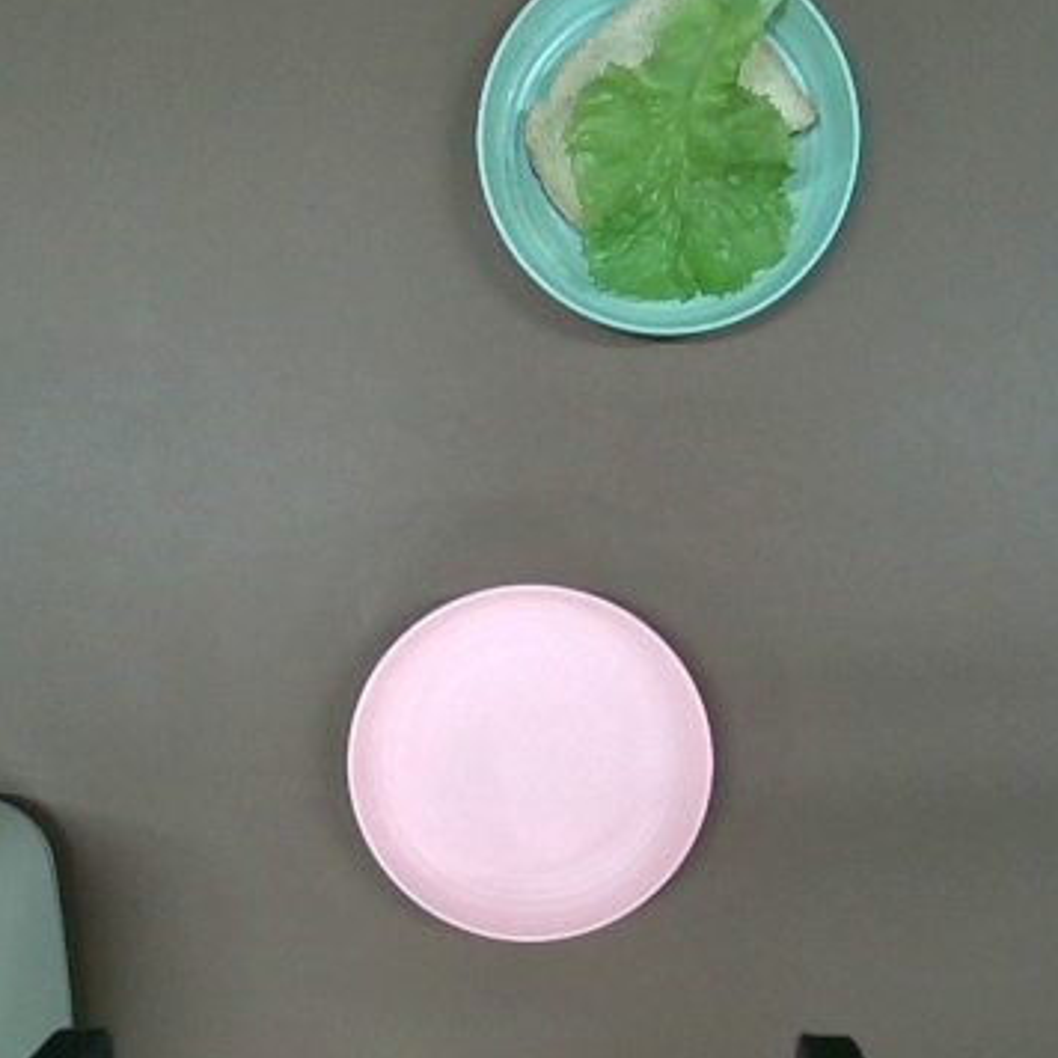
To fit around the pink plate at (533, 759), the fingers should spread eight inches.
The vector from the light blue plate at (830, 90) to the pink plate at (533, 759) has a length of fifteen inches.
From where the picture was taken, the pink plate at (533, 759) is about twenty-six inches away.
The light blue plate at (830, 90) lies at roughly twenty-three inches from the camera.
